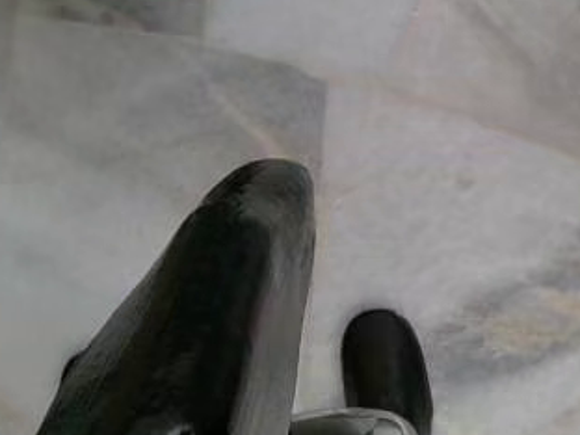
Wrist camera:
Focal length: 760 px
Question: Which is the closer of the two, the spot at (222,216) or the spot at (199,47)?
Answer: spot at (222,216)

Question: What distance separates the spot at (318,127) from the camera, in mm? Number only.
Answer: 699

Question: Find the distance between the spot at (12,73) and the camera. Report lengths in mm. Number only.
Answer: 767

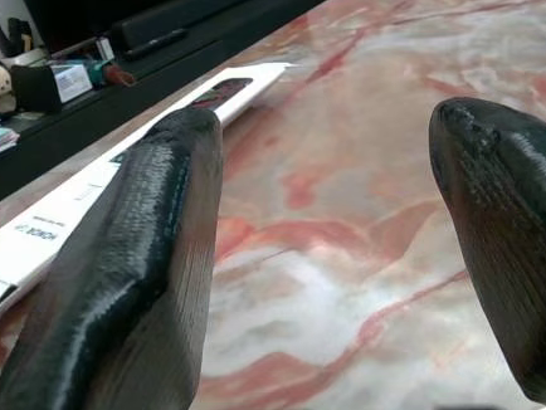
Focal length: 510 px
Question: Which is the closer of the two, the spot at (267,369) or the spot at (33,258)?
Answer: spot at (267,369)

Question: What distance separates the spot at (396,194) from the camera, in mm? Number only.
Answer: 285

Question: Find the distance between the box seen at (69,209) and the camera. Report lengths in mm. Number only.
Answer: 290

